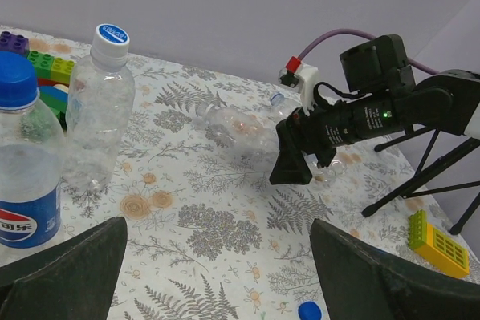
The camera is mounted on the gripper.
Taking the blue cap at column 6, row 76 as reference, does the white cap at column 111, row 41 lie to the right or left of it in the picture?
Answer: Right.
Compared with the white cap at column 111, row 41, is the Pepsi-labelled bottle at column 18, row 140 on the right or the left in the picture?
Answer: Left.
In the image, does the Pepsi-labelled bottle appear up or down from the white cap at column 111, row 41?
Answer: Down.
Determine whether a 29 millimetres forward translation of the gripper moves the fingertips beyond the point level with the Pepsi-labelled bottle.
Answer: No.
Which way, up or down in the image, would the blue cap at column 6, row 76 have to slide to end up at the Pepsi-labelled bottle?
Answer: Down.
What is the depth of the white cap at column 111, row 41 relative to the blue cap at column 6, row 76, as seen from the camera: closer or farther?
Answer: Farther.
